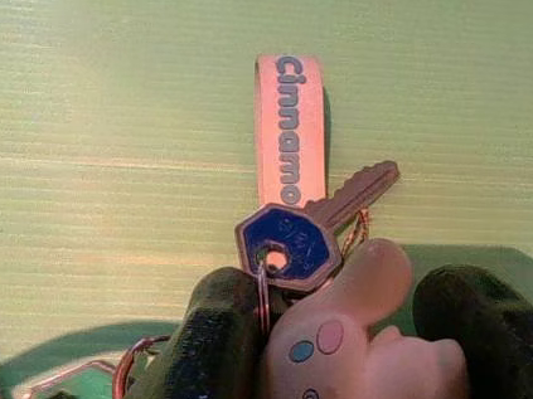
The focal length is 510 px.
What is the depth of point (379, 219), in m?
0.126
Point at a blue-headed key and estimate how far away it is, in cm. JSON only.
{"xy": [298, 233], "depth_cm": 10.7}
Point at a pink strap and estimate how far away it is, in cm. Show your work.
Location: (290, 97)
Edge pixels: (288, 55), (291, 205)
Apparent size = sqrt((291 - 288)**2 + (205 - 55)**2) = 150 px
Physical size ~ 3.6 cm
Depth = focal length * physical size / apparent size = 510 * 3.6 / 150 = 12.2 cm
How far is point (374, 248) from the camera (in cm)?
8.9
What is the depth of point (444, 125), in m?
0.135
